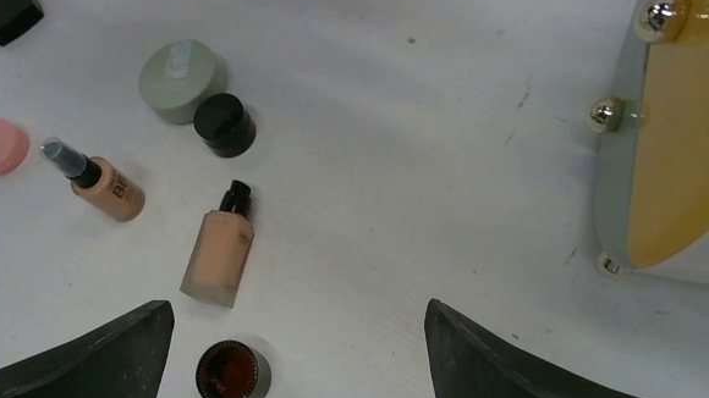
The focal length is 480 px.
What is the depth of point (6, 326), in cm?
41.8
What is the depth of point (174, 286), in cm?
39.3
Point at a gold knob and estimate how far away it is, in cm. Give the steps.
Position in the image: (661, 18)
Edges: (642, 6), (682, 26)
Size in pixels = √((682 - 642)² + (26 - 6)²) = 45 px
Actual size ≈ 2.0 cm
Depth = focal length · actual size / size in pixels = 480 · 2.0 / 45 = 21.3 cm
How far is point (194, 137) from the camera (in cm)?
43.8
